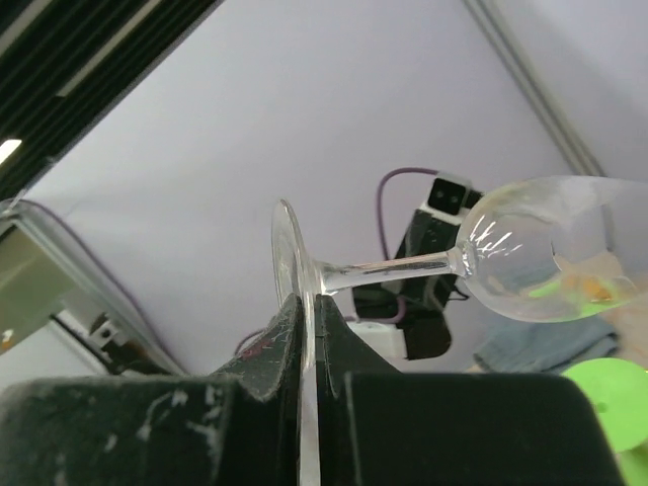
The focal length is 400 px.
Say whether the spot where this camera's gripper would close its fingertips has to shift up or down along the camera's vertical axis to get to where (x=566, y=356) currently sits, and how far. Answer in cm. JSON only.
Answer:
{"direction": "down", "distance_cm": 17.7}

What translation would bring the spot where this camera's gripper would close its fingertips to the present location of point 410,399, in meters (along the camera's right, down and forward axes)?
(0.011, -0.007, -0.116)

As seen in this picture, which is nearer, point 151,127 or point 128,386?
point 128,386

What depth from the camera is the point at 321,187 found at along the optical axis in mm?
860

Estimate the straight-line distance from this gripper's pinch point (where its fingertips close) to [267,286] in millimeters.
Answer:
799

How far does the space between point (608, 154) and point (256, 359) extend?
88.2cm

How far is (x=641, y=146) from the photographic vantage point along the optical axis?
0.65m

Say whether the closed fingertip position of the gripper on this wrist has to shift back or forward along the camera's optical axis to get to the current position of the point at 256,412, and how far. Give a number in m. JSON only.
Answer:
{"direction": "back", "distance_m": 0.109}

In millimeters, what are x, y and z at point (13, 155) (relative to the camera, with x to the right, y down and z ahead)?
(-2505, -734, 3164)

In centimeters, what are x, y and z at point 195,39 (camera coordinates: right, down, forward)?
(-25.5, -41.1, 78.3)

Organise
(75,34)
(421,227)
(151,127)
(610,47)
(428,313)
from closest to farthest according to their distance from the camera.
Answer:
(421,227)
(428,313)
(610,47)
(151,127)
(75,34)

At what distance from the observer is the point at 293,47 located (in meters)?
0.78

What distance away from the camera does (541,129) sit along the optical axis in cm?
80.6

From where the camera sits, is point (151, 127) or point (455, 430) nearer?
point (455, 430)

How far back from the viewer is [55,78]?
8.644ft

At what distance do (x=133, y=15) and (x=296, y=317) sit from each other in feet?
10.28

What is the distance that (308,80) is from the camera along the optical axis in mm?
796

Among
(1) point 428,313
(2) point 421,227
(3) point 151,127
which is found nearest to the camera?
(2) point 421,227

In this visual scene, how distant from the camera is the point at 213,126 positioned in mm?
829

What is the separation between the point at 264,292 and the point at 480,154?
22.34 inches

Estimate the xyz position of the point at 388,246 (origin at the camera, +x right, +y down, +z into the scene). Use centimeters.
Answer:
(14.5, 0.0, 89.5)

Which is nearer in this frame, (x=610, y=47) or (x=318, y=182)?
(x=610, y=47)

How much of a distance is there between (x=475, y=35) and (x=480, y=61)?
0.156 ft

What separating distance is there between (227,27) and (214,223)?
400 mm

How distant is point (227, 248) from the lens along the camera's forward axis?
0.91 meters

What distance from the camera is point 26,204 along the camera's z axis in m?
0.90

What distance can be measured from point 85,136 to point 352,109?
0.58 meters
